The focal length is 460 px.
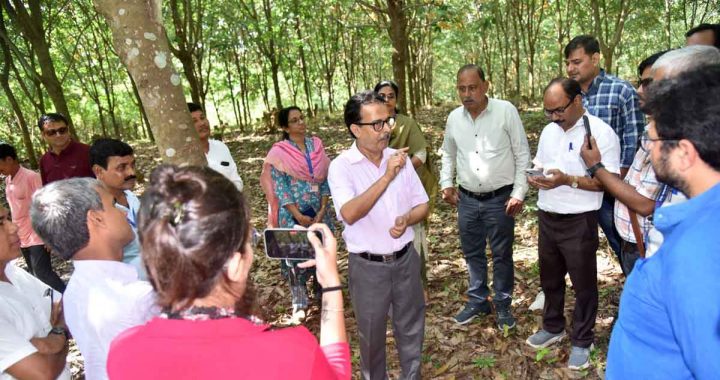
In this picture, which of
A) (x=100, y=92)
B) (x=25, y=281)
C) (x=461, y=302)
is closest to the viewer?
(x=25, y=281)

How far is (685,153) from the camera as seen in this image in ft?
4.72

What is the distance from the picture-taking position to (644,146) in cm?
265

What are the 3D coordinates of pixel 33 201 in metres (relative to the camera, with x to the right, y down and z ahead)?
(-1.43, 0.05, 1.99)

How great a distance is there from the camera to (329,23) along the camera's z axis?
22.2m

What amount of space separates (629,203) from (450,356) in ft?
6.59

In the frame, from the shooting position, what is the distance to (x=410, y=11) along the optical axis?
10133mm

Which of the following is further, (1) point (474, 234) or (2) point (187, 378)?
(1) point (474, 234)

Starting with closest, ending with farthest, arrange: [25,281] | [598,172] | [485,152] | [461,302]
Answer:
[25,281] → [598,172] → [485,152] → [461,302]

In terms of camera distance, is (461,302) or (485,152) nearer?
(485,152)

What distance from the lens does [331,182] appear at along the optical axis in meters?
3.09

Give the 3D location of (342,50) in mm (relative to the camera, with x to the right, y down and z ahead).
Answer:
(-1043, -8313, 27188)

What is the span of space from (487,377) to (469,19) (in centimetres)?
1704

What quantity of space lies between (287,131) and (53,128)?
250cm

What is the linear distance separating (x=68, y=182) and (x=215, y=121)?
34.1 meters

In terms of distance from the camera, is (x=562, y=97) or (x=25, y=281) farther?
(x=562, y=97)

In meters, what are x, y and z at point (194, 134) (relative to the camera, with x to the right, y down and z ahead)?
(-0.95, -0.32, 2.62)

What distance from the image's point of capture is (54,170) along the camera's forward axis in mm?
4930

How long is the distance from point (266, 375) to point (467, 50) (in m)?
35.2

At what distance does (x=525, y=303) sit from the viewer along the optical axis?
4.52m

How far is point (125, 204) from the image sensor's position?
343 centimetres

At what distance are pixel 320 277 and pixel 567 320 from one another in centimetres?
327

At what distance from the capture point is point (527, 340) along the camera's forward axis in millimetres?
3869
